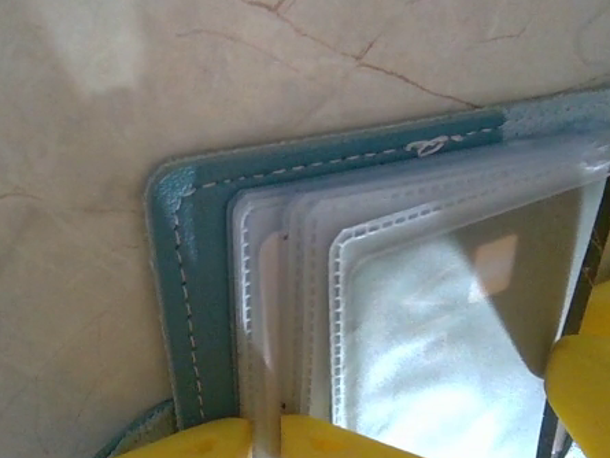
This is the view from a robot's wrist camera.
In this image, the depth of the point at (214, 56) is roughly 6.7 cm.
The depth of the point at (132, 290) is 7.5 cm.
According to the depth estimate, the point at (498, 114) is 9.0 cm from the camera.
